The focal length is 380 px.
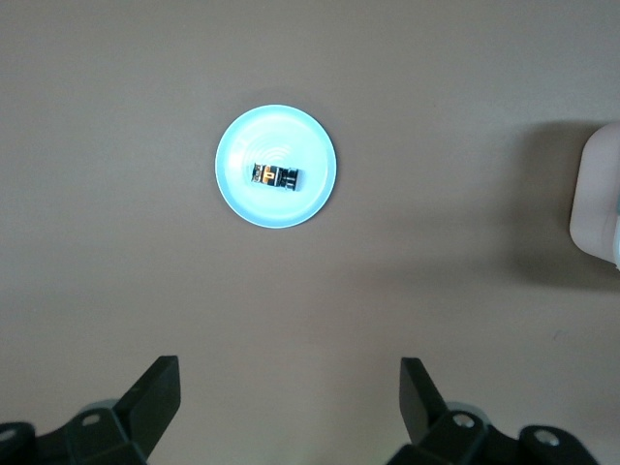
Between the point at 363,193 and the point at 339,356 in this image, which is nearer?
the point at 363,193

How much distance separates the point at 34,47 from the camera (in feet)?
1.891

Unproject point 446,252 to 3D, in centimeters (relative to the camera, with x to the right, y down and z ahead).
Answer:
(21.2, 2.5, 59.8)

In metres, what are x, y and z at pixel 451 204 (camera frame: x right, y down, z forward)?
(0.217, -0.050, 0.586)

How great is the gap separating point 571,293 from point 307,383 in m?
0.456

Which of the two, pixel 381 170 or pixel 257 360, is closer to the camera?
pixel 381 170

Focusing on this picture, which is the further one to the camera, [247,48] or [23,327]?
[23,327]

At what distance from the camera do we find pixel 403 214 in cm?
59.2

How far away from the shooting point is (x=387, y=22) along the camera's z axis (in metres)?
0.550

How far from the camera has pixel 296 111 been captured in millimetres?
560

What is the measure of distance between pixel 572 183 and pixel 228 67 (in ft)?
1.827

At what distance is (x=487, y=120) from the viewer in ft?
1.853

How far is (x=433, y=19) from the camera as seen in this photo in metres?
0.547

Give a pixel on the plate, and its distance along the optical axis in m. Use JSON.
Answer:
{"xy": [292, 131], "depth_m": 0.572}

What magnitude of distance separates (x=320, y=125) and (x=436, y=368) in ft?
1.444

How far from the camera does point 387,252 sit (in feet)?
1.974

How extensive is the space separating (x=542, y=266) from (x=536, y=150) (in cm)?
18.3

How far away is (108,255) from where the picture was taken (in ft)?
2.040
